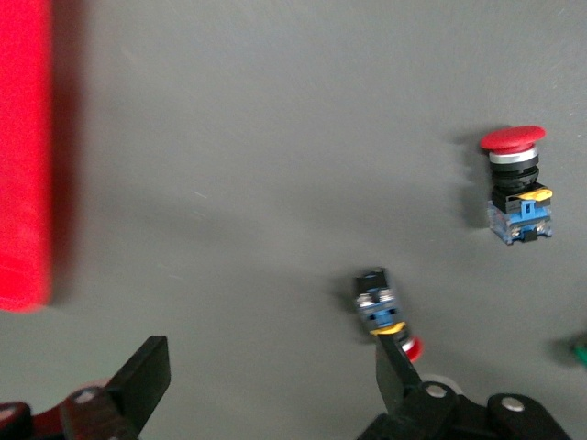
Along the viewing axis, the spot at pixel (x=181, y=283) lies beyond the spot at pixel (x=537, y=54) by 9 cm.
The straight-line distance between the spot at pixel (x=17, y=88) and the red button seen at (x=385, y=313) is 35 cm.
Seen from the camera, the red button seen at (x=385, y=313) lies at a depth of 28 cm.
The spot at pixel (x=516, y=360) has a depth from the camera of 33 cm.
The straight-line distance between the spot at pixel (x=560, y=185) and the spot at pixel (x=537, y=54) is 10 cm.
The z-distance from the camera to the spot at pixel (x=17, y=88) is 28 cm.
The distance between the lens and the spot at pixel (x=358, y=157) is 28 cm.
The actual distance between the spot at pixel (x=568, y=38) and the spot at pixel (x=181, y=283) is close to 36 cm.
